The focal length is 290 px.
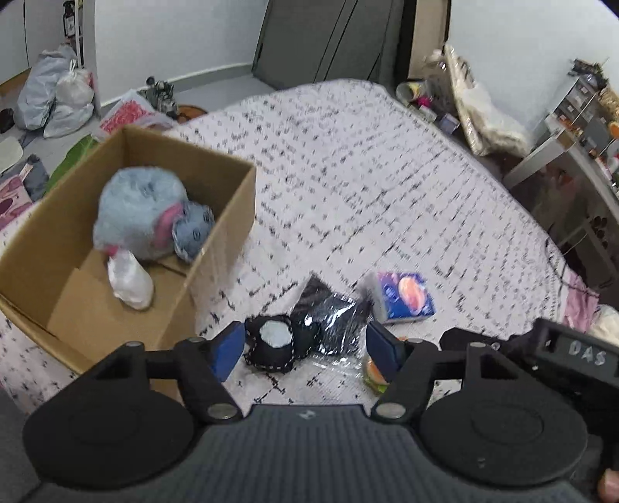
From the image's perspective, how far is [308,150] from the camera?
1.298ft

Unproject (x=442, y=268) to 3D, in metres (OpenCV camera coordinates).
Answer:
(0.171, 0.013, 0.337)

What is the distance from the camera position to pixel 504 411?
1.96 inches

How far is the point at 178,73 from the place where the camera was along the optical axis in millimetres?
1066

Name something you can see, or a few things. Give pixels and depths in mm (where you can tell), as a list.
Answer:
- cardboard box [228,248]
- bedspread [368,186]: 384 mm
- black pouch [271,344]: 220 mm

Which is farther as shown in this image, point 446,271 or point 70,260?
point 446,271

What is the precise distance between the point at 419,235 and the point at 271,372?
0.256 metres

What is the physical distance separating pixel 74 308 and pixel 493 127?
95.1 cm

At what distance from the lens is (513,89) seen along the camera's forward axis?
0.680 meters

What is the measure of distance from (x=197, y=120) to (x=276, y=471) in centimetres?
43.5

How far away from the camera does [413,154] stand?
18.77 inches

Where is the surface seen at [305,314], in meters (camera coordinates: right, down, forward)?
(0.000, 0.050, 0.253)

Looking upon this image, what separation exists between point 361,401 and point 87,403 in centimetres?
22.3

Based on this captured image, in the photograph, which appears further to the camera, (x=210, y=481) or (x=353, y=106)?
(x=353, y=106)

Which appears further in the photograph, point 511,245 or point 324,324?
point 511,245

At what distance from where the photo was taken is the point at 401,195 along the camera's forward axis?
0.397m

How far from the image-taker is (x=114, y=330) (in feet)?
0.667

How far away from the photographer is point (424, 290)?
0.941ft
